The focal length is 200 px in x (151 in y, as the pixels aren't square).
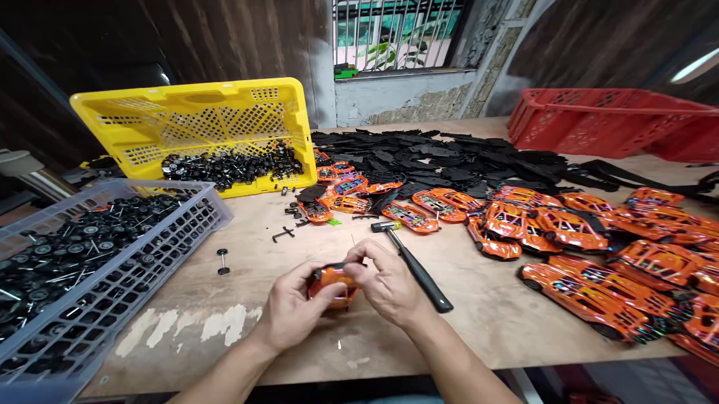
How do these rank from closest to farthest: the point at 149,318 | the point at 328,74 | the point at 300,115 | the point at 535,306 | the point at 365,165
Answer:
the point at 149,318 < the point at 535,306 < the point at 300,115 < the point at 365,165 < the point at 328,74

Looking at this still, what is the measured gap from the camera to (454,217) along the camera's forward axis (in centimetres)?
50.2

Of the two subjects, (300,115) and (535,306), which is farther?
(300,115)

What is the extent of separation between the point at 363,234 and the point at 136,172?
24.08 inches

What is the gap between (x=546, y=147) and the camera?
2.849 feet

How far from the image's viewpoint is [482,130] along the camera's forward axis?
107.8 centimetres

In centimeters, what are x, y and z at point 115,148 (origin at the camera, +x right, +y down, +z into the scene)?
(-56.5, -16.4, 35.2)

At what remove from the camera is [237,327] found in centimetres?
27.0

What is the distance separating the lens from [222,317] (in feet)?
0.91

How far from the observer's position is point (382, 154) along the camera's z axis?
2.508 feet

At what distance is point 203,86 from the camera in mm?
357

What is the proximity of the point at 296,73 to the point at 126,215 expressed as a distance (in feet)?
6.25

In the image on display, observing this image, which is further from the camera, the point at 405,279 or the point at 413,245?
the point at 413,245

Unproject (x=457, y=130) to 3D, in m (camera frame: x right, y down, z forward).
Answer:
(0.458, -0.465, 1.077)

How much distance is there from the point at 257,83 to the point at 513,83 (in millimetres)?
2514

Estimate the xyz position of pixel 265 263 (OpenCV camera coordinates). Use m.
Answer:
(-0.182, 0.159, 0.365)

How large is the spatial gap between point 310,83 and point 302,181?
5.397ft

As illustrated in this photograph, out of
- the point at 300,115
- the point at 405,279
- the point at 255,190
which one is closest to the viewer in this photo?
the point at 405,279

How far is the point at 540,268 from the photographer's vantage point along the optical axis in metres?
0.41

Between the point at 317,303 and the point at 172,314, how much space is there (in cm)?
26.8

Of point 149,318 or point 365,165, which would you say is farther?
point 365,165

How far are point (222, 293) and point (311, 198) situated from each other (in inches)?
12.39

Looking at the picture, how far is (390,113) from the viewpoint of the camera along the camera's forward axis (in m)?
2.07
